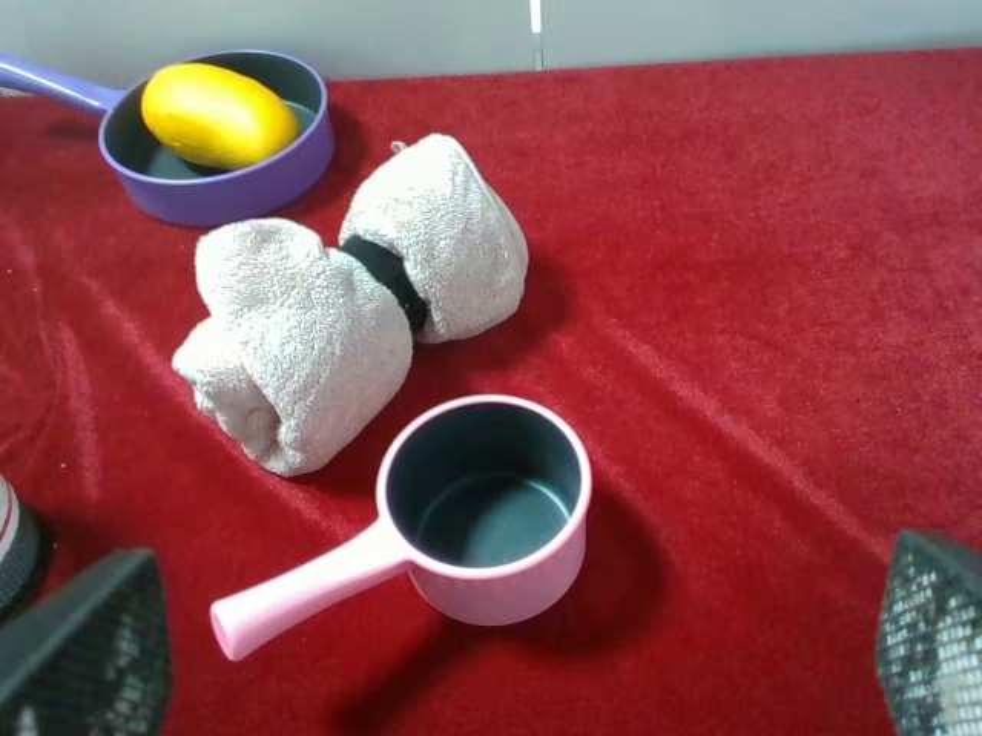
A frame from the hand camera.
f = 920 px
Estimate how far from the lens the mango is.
~572 mm
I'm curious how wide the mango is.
~61 mm
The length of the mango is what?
~102 mm
